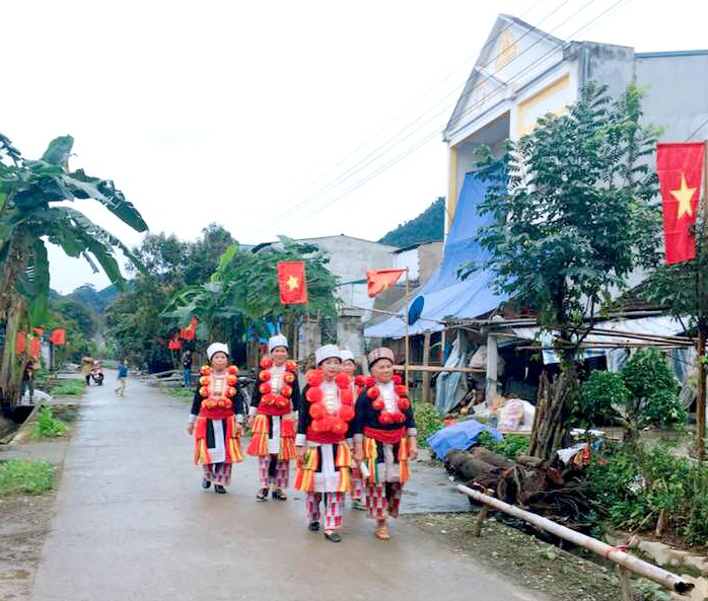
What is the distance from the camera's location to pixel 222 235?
1422 inches

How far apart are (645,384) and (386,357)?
2.66 metres

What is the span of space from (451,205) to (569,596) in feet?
59.2

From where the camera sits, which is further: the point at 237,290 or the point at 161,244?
the point at 161,244

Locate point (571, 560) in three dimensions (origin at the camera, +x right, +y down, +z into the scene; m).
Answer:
(1.79, 2.14, 6.22)

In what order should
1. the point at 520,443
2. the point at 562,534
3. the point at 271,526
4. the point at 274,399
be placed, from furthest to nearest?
the point at 520,443
the point at 274,399
the point at 271,526
the point at 562,534

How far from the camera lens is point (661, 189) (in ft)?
21.9

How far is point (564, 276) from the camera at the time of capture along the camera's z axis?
7.83 meters

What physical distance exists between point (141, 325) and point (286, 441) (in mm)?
32155

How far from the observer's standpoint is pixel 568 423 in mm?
8219

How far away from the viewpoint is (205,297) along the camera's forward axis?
22141 millimetres

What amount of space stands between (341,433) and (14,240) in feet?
28.0

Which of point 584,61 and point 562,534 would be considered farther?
point 584,61

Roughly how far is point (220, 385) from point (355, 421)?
7.79ft

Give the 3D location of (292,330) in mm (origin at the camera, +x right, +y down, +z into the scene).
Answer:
(-1641, 814, 20266)

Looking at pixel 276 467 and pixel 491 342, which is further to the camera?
pixel 491 342

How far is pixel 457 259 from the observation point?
821 inches

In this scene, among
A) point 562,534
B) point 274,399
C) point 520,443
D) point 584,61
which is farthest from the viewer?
point 584,61

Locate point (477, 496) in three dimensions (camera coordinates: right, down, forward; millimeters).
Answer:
(1126, 1788, 6922)

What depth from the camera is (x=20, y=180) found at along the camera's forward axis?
39.4ft

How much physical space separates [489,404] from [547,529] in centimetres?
1053

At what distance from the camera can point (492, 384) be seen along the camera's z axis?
53.9 ft

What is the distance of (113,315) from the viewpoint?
5488 cm
